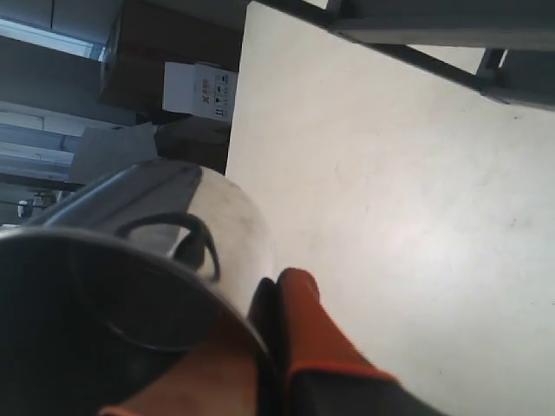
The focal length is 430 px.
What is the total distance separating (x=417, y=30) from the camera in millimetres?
210

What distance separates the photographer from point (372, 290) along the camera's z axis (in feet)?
1.562

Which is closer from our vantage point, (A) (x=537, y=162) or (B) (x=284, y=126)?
(A) (x=537, y=162)

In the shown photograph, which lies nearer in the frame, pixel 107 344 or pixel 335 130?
pixel 107 344

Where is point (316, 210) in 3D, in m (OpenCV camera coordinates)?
(0.056, 0.028, 0.600)

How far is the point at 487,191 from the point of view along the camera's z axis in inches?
14.39

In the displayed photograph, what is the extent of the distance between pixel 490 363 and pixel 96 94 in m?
2.521

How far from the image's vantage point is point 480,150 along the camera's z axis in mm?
377

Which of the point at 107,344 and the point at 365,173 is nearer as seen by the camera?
the point at 107,344

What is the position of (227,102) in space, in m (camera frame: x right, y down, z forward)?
(-0.205, -0.370, 1.800)

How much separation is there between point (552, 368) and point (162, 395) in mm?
332

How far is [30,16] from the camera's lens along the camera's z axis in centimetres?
209.0

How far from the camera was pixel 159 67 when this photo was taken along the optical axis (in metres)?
1.874

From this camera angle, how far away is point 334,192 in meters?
0.566

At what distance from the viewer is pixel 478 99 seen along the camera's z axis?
1.267ft

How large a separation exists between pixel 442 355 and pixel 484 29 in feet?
0.995

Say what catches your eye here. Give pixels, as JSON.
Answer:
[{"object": "mug", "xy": [130, 259]}]

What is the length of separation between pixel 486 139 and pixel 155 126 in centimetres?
175.2
